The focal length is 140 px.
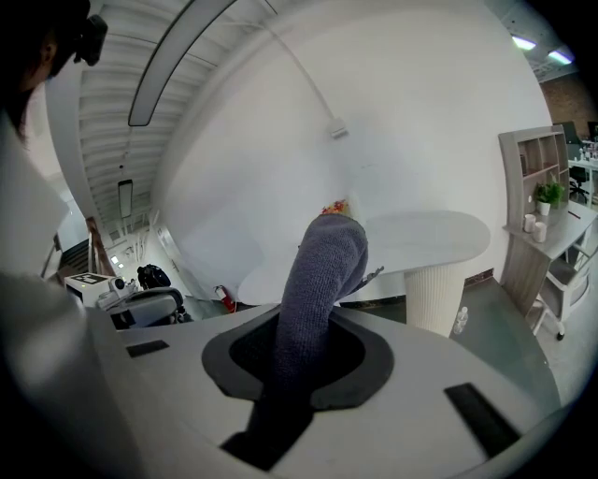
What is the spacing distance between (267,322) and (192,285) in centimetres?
370.6

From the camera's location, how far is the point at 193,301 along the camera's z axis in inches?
112.56

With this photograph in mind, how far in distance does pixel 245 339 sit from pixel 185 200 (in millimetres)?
2134

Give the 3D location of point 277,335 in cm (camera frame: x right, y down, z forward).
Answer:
(-1.5, 6.3, 8.0)

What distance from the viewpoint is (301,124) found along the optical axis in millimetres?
746

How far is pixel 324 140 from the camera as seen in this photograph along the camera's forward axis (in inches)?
29.29

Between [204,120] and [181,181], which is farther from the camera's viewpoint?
[181,181]

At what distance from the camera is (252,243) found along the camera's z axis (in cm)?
131.0

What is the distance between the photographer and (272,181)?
3.208ft

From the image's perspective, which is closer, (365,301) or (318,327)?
(318,327)

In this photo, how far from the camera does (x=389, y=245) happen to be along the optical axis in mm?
510

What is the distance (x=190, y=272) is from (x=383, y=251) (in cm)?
326.7

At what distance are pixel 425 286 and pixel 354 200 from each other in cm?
55.5

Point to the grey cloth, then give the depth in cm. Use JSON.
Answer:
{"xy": [327, 258], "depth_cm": 9.3}

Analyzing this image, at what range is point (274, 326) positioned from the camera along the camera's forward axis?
8.2cm

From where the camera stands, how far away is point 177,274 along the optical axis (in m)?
2.945

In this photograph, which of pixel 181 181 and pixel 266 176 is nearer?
pixel 266 176

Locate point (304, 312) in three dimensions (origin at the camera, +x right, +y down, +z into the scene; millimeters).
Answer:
(2, 44, 76)
